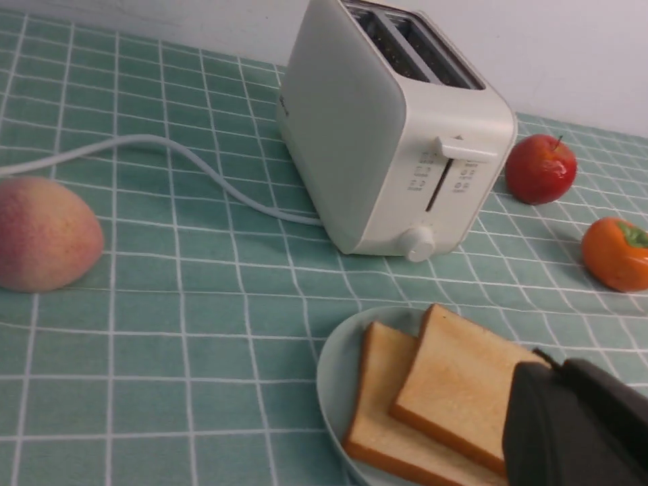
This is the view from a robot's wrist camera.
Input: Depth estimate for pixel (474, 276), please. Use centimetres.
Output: I'd say 58.4 centimetres.
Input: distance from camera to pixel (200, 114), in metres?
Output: Around 0.642 metres.
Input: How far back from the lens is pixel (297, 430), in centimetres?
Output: 39.2 centimetres or so.
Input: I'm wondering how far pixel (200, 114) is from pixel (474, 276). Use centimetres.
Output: Approximately 32.6 centimetres.
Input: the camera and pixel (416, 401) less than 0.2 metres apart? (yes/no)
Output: no
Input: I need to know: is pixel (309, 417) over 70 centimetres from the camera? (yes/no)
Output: no
